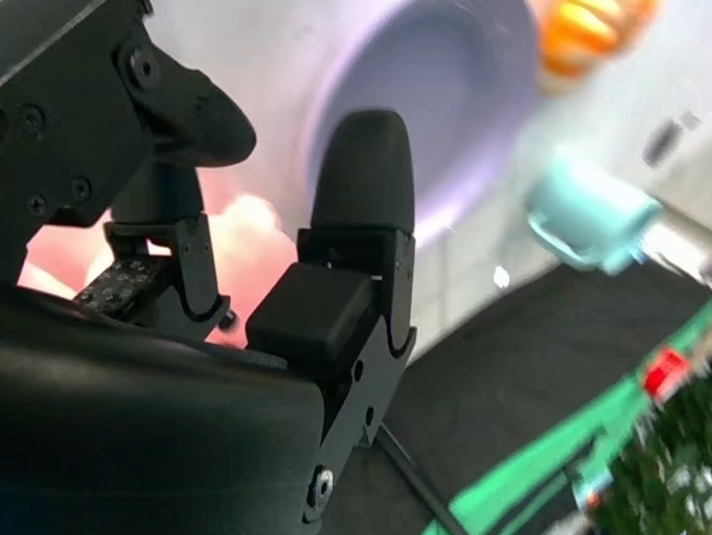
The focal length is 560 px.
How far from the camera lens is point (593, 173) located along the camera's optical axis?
51.3cm

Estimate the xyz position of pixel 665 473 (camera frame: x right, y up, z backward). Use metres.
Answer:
(2.020, -1.344, -3.686)

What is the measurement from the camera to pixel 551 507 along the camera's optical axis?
1290 millimetres

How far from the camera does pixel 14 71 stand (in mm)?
64

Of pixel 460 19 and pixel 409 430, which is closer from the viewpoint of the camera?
pixel 460 19

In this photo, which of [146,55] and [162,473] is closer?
[162,473]

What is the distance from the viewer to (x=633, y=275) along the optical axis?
109.7cm

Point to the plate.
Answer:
[446,75]

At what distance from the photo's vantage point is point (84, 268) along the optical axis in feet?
0.907

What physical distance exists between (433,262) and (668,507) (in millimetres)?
3939

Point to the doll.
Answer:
(248, 224)

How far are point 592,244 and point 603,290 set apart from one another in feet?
2.088

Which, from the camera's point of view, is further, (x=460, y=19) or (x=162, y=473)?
(x=460, y=19)

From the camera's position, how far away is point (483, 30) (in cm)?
35.1

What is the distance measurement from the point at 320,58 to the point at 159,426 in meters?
0.269

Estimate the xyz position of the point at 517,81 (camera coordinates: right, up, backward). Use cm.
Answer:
(11.2, 13.0, -39.1)

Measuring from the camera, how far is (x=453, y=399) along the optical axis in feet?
2.966

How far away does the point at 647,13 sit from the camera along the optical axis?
38.6cm

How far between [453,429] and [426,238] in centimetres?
53.1
